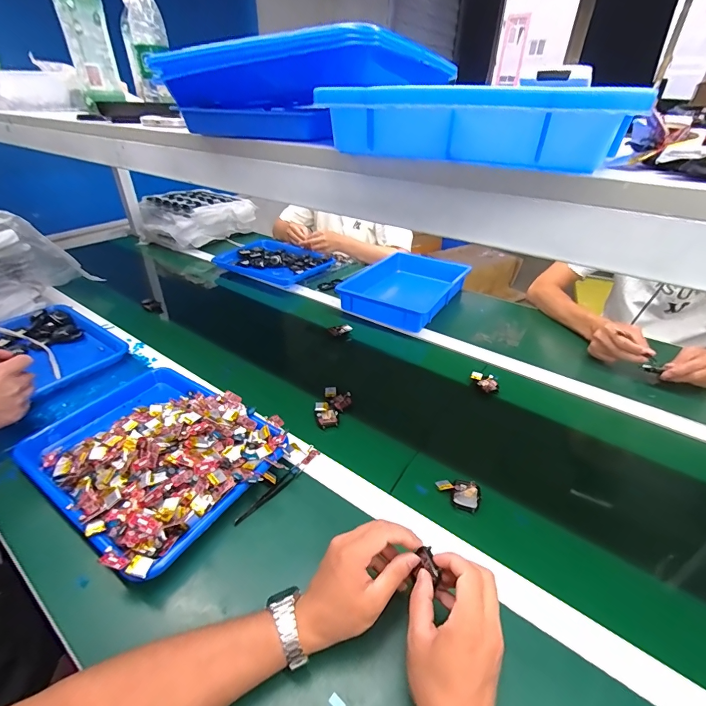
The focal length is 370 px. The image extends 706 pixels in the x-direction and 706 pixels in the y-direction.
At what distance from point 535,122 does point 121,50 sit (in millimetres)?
898

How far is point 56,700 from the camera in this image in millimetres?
289

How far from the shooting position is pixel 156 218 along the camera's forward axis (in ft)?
4.204

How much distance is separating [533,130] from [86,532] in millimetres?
573

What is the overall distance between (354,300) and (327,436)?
1.312ft

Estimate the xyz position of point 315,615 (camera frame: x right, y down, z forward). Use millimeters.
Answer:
(-34, 239, 340)

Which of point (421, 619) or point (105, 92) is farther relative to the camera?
point (105, 92)

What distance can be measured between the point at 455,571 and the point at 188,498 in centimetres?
31.9

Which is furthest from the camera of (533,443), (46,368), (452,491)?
(533,443)

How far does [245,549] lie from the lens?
1.546ft

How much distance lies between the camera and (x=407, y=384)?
1437 mm

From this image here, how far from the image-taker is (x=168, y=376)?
0.690 m

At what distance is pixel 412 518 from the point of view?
0.487m

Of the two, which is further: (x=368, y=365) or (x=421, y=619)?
(x=368, y=365)

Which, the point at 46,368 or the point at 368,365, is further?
the point at 368,365

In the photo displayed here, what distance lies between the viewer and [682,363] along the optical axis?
67.9 centimetres

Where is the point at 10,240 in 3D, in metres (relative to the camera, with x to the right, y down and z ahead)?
(-0.713, -0.233, 0.777)

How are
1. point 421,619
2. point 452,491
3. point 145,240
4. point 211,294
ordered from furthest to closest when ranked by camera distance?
1. point 211,294
2. point 145,240
3. point 452,491
4. point 421,619

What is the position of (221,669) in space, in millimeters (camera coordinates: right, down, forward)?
(-113, 270, 319)

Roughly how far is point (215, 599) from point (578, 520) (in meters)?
1.070

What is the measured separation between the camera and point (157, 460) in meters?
0.476

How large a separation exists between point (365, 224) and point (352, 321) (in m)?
0.512

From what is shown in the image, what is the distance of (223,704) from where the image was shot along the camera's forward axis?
0.321 m
